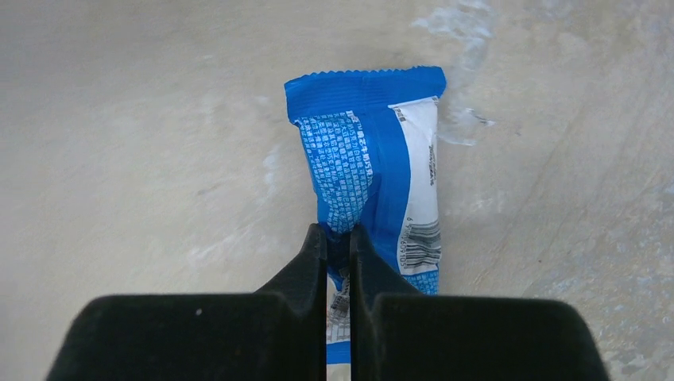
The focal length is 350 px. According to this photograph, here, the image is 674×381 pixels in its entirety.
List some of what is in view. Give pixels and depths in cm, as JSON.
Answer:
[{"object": "blue packet", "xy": [373, 143], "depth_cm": 12.1}]

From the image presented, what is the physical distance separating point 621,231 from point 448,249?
0.274ft

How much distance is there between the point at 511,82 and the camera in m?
0.146

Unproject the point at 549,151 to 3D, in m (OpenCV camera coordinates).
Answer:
(0.093, -0.020, 0.154)

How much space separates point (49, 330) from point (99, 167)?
0.338 ft

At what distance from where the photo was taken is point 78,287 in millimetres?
179

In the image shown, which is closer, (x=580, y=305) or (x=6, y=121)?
(x=6, y=121)

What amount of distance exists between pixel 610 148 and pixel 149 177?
0.692ft

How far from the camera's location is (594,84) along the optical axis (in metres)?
0.146

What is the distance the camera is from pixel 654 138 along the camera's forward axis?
152 millimetres

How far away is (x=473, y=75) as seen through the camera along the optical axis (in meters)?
0.145

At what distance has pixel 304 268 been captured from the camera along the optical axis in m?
0.094

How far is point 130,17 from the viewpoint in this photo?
0.140 metres

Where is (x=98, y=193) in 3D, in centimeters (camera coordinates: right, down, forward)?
(-11.7, -0.1, 16.3)

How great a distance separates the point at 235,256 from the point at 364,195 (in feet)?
0.268

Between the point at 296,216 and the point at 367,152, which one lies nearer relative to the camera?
the point at 367,152

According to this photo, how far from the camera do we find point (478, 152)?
155 mm

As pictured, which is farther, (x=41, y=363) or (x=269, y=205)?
(x=41, y=363)
